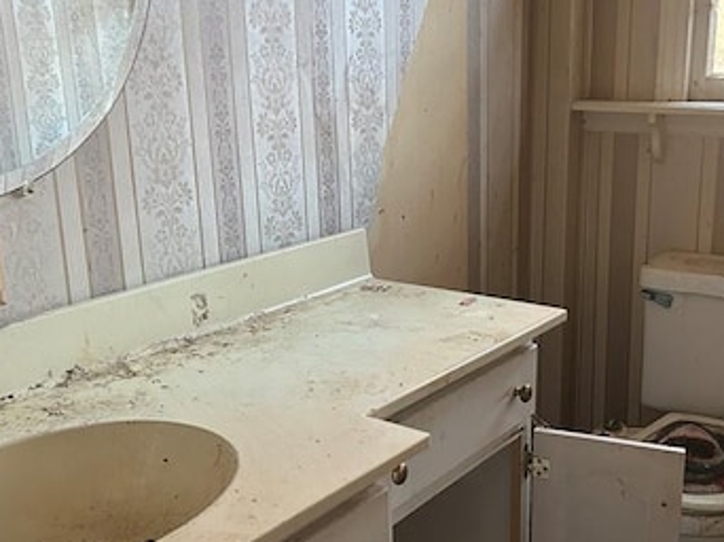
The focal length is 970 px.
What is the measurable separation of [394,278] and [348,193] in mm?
230

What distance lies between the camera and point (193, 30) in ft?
5.20

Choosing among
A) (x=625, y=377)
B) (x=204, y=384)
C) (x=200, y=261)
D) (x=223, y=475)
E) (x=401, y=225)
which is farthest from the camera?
(x=625, y=377)

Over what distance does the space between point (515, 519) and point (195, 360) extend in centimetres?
71

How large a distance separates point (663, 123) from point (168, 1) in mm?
1300

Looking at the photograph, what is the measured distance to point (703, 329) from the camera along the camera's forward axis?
2.19 metres

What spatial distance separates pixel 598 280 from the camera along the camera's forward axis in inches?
99.9

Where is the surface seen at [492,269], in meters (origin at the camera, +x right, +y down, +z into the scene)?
(0.32, 0.00, 2.40)

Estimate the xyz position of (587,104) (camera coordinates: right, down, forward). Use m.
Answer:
(0.56, -0.41, 2.40)

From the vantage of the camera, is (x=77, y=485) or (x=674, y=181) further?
(x=674, y=181)

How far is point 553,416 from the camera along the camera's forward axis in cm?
263

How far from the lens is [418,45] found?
2.04m

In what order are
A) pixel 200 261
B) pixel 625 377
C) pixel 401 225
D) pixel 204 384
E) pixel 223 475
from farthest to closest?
pixel 625 377 > pixel 401 225 > pixel 200 261 > pixel 204 384 > pixel 223 475

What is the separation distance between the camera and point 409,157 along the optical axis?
6.76 feet

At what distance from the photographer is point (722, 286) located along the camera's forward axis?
2.14 meters

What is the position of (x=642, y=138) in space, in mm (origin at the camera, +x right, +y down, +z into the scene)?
(698, -329, 2400)

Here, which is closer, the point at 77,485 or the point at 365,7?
the point at 77,485

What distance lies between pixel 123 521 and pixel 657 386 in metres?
1.46

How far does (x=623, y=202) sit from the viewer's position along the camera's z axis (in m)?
2.46

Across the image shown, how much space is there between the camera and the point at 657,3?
2.33 meters

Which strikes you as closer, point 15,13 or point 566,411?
point 15,13

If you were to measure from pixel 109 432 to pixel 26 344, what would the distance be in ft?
0.68

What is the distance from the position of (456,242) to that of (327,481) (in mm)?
1232
